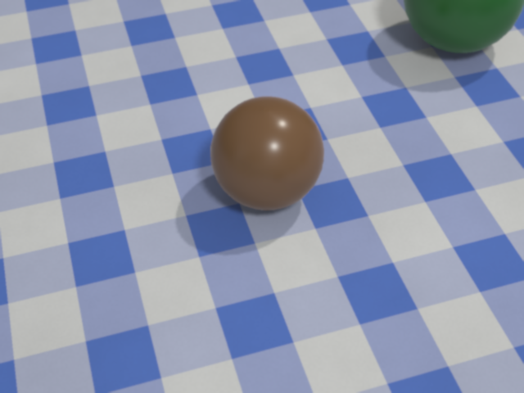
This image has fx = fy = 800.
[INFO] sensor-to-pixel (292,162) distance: 26.3cm
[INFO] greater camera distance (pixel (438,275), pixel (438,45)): pixel (438,45)
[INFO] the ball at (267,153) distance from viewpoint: 26.1cm
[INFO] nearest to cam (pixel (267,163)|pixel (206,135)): pixel (267,163)
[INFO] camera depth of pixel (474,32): 32.3cm
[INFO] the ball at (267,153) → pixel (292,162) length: 0.9cm
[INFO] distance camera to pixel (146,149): 31.3cm
